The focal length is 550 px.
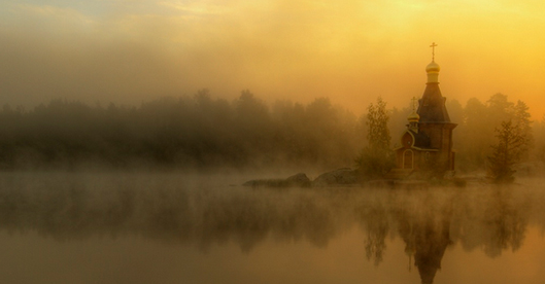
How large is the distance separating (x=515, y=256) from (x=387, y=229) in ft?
17.3

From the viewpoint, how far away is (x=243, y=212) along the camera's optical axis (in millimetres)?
27684

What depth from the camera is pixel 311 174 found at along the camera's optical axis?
61.0m

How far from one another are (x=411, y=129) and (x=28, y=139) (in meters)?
60.2

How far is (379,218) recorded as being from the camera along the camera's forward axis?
24154 millimetres

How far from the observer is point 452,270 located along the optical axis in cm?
1482

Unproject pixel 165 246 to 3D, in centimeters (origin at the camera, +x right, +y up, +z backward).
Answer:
(-357, -349, -1880)

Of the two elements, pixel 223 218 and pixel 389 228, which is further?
pixel 223 218

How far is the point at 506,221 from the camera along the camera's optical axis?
2416 centimetres

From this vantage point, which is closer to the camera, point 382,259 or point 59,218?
point 382,259

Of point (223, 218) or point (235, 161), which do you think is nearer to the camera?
point (223, 218)

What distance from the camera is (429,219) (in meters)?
24.0

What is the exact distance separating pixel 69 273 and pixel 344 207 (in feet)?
53.7

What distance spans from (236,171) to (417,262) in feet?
194

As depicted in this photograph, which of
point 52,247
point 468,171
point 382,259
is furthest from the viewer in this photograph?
point 468,171

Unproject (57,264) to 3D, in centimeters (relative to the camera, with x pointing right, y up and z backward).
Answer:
(-615, -351, -1620)

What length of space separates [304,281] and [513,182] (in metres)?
38.1

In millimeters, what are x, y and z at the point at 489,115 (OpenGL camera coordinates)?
(27690, 3340, -68652)

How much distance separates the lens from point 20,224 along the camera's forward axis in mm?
24677

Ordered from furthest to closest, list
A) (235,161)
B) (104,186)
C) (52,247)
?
(235,161)
(104,186)
(52,247)

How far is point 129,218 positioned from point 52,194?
55.0 ft

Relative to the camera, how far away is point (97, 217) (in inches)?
1056

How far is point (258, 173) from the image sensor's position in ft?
219
